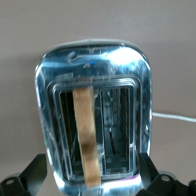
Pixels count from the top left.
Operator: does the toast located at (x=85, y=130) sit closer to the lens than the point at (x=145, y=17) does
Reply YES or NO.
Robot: YES
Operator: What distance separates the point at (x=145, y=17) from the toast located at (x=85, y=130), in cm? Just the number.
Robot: 28.4
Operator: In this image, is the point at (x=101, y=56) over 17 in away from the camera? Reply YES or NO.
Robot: NO
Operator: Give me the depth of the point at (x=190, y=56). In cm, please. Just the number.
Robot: 36.6
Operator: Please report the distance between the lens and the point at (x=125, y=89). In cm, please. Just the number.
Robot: 21.4
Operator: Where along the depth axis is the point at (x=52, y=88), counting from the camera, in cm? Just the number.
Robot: 19.9
